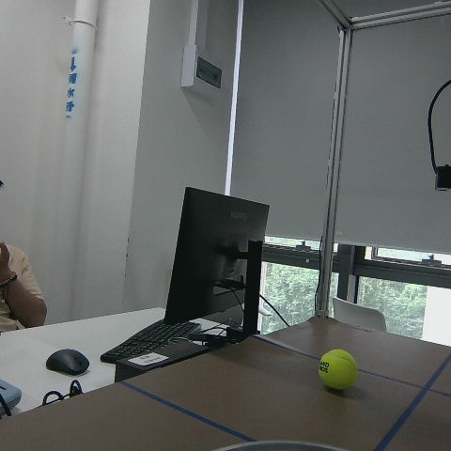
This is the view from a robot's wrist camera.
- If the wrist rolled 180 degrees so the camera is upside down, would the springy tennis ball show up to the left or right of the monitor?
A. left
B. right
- A.
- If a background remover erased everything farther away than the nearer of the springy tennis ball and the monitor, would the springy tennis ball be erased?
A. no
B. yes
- A.
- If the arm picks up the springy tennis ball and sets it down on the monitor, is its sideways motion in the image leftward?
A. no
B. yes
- B.
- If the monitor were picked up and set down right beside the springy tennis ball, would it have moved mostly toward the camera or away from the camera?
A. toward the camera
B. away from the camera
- A.
